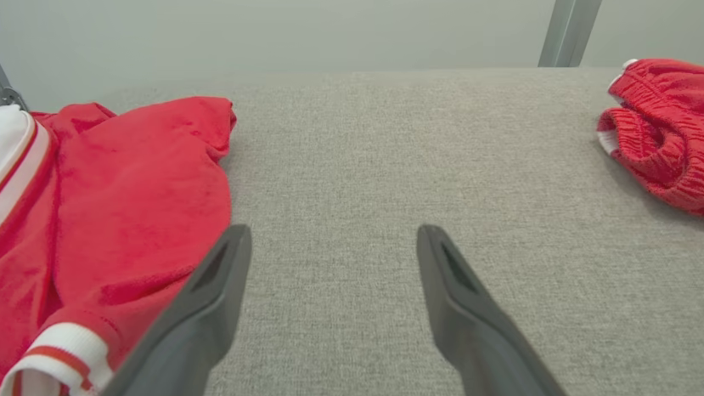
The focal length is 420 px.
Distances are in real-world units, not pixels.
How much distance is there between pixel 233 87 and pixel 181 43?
38.5 centimetres

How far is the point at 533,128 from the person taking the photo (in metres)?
0.316

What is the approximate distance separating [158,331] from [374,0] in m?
0.706

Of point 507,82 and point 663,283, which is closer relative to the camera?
point 663,283

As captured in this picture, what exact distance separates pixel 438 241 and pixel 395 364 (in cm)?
9.7

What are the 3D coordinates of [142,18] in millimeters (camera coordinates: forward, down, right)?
(678, -303, -352)

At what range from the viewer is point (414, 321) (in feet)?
0.625

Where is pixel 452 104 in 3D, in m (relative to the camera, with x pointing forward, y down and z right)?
(0.351, -0.077, 0.082)

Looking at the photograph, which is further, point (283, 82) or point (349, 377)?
point (283, 82)

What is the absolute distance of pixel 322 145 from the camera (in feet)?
0.989

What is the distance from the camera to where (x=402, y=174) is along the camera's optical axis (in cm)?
27.1

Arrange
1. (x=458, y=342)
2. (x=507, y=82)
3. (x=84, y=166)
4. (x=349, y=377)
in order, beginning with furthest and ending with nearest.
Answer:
(x=507, y=82) → (x=84, y=166) → (x=349, y=377) → (x=458, y=342)

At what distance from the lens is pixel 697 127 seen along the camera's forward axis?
23.7 cm

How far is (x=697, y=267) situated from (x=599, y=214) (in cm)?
5.1

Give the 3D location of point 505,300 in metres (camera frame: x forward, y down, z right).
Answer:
(0.199, 0.048, 0.072)

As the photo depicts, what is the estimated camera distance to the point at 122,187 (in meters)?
0.225

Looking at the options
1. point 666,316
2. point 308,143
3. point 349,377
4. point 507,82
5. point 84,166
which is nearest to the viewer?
point 349,377

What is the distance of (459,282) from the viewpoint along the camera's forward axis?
8.9 centimetres

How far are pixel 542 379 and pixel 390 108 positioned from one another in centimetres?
29.9

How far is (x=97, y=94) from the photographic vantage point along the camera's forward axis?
757 mm

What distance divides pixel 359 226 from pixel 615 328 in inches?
5.09

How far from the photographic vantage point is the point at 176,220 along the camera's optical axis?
0.219m

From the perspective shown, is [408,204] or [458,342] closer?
[458,342]
